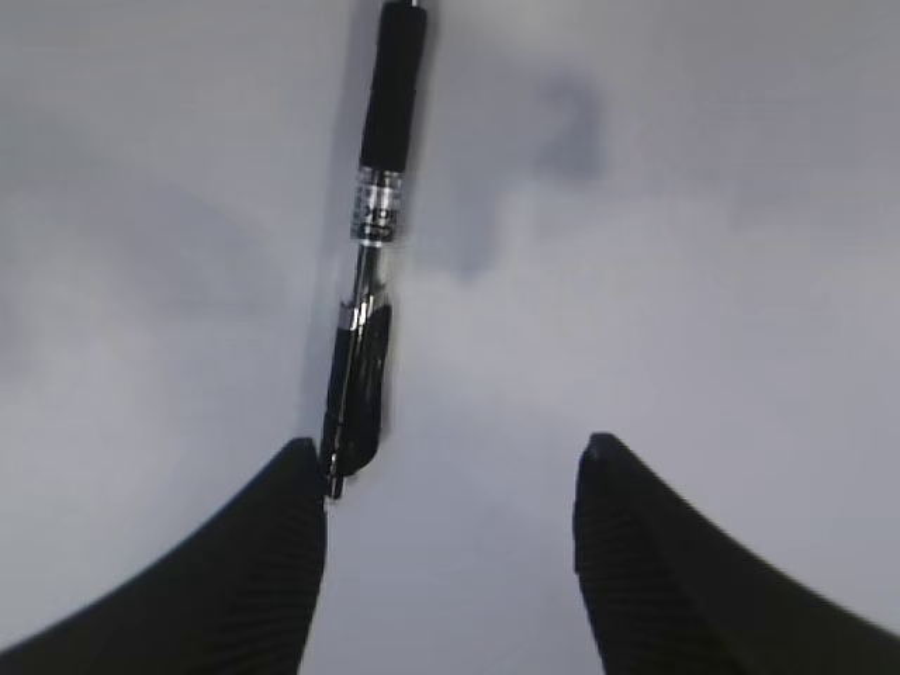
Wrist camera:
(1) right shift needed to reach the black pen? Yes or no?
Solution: no
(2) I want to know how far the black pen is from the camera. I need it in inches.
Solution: approx. 7.5in
